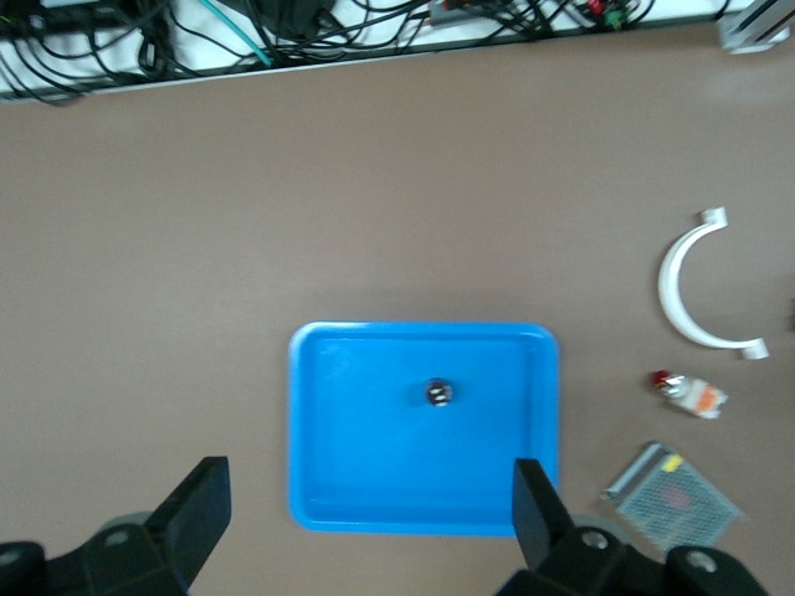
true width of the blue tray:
334mm
